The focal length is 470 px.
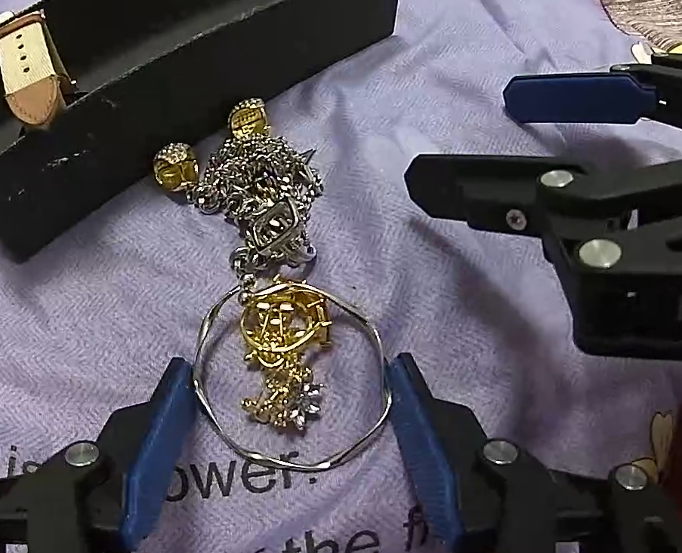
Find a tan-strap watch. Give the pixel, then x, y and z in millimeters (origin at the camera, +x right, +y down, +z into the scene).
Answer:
(26, 77), at (-89, -56, 100)

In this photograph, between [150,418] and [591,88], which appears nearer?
[150,418]

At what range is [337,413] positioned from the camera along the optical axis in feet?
0.40

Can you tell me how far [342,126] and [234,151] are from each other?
43 mm

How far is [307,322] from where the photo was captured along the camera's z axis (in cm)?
12.6

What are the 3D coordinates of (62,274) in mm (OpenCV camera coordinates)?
(-90, 0, 131)

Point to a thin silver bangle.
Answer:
(381, 356)

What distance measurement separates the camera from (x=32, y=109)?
0.10 meters

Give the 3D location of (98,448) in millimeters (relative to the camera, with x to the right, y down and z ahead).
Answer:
(-45, 33, 75)

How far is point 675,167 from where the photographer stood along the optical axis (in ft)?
0.24

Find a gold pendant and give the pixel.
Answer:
[283,326]

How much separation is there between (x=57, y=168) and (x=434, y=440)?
0.13m

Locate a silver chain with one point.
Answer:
[264,190]

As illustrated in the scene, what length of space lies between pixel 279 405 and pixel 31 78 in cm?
11.6

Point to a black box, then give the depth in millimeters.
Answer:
(143, 145), 141 millimeters

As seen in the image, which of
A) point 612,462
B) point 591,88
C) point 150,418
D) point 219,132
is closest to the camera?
point 150,418

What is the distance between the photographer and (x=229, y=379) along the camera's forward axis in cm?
12.3

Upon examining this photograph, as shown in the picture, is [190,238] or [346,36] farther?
[346,36]

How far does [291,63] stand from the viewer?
0.551 feet

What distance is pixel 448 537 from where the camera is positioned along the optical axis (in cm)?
7.0

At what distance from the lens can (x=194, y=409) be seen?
11.6 cm

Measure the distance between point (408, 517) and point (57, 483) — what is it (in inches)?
3.24
